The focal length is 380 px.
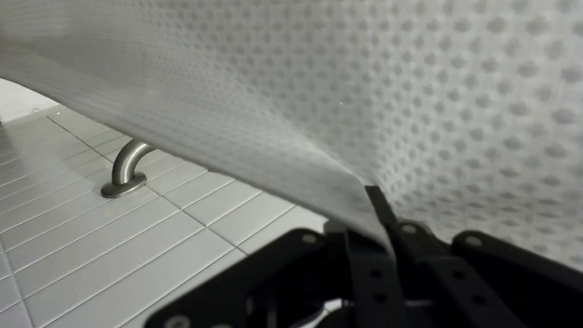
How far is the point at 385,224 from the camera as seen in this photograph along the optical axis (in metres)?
0.133

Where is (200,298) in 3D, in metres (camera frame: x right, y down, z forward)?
(-0.022, 0.032, 0.091)

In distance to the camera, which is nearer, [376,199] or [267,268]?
[267,268]

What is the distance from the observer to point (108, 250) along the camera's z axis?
54.7 cm

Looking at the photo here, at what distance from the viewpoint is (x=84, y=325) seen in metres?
0.430

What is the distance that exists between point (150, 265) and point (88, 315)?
0.088m

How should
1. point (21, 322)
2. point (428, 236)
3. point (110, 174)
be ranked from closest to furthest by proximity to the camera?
1. point (428, 236)
2. point (21, 322)
3. point (110, 174)

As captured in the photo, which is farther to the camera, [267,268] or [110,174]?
[110,174]

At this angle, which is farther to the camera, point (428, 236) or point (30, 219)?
point (30, 219)

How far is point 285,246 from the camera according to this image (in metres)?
0.114

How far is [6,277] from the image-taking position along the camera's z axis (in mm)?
532

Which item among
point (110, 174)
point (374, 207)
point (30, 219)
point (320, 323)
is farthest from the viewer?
point (110, 174)

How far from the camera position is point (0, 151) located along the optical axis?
1.016 m

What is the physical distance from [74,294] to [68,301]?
0.011m

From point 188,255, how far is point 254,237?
91 mm

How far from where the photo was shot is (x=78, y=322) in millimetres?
436

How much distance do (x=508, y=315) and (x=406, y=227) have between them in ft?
0.160

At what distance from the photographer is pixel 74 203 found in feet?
2.271

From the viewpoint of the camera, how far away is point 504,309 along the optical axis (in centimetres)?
8.3

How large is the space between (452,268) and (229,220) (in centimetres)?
48.4

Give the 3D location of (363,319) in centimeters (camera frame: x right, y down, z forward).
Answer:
(1.5, 3.2, 7.7)

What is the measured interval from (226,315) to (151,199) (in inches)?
24.08

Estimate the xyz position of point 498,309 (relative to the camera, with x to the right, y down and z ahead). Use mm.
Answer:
(45, 32, 82)
